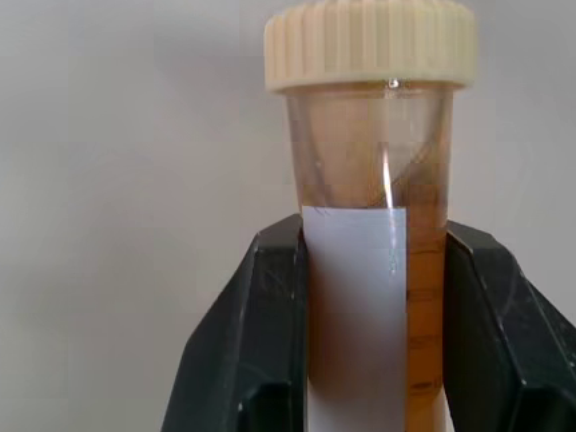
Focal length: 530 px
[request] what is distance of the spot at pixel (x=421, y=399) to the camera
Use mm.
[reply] ~80 mm.
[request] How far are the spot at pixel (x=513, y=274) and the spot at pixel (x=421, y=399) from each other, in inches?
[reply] ~1.0 in.
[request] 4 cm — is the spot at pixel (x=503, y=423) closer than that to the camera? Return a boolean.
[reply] False
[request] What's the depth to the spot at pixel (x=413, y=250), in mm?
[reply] ~76 mm.
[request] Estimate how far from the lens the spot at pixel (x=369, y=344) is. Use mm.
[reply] ~78 mm.
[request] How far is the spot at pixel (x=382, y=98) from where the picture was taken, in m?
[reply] ~0.073 m.
